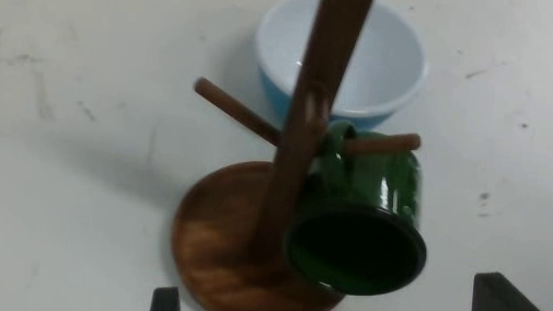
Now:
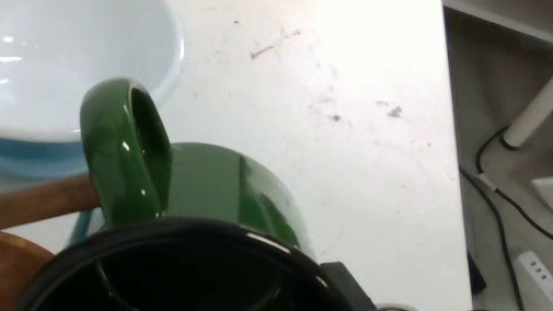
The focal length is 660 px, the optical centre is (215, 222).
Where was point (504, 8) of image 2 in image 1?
out of view
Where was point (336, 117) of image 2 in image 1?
[524, 125]
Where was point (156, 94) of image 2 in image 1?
[407, 96]
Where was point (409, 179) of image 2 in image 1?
out of view
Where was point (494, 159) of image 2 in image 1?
out of view
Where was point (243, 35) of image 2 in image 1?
[463, 62]
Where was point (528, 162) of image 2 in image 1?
out of view
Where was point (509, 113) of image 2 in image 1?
out of view
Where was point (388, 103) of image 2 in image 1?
out of view
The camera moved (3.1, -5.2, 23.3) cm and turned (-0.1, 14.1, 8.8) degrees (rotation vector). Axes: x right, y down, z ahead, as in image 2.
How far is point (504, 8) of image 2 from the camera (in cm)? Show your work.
Same point in image 1: out of view, so can't triangulate
Estimated depth ≈ 113.4 cm
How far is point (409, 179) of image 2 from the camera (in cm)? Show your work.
Same point in image 1: out of view, so can't triangulate
Estimated depth ≈ 42.3 cm
